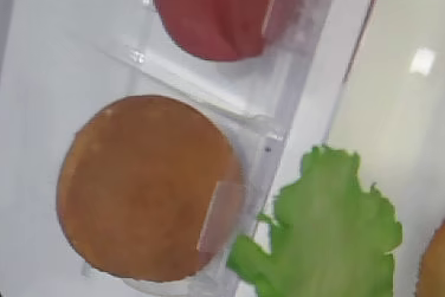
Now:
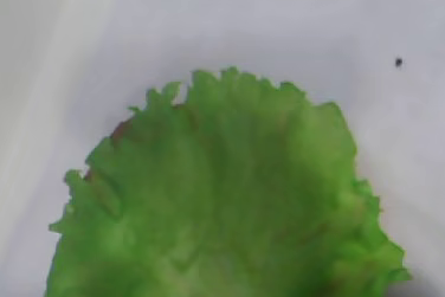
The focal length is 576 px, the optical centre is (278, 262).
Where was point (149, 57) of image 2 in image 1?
out of view
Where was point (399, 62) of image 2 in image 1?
out of view
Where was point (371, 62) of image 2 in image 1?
out of view
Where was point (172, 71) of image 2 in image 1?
out of view
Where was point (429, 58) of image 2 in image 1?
out of view
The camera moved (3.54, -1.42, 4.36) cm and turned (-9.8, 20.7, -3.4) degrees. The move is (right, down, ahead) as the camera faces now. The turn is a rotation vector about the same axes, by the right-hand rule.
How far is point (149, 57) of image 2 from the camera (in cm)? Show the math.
In image 1: out of view, so can't triangulate
Depth ≈ 18.4 cm
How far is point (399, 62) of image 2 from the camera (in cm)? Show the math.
In image 1: out of view, so can't triangulate
Depth ≈ 15.1 cm
